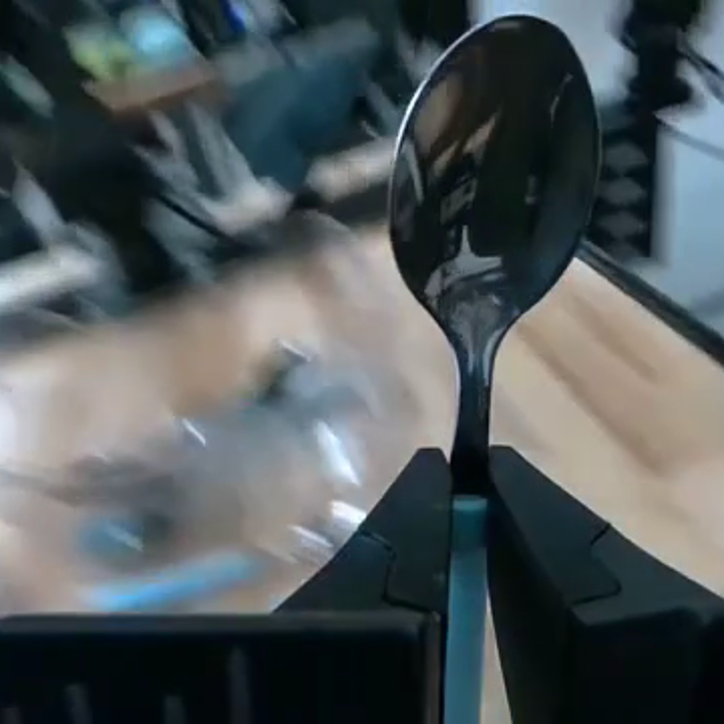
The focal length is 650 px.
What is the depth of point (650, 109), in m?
0.739
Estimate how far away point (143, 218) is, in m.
0.630
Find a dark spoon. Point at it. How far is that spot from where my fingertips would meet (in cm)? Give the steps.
Where the fingertips would meet: at (462, 481), depth ≈ 11.0 cm
Dark spoon: at (499, 137), depth ≈ 9.5 cm
Forward = object depth - fingertip depth = 9.5 - 11.0 = -1.5 cm
Right of the fingertips ≈ 0.4 cm
Down from the fingertips ≈ -5.3 cm
Distance = √(forward² + right² + down²) = √((-1.5)² + 0.4² + (-5.3)²) = 5.5 cm
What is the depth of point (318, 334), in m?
0.554
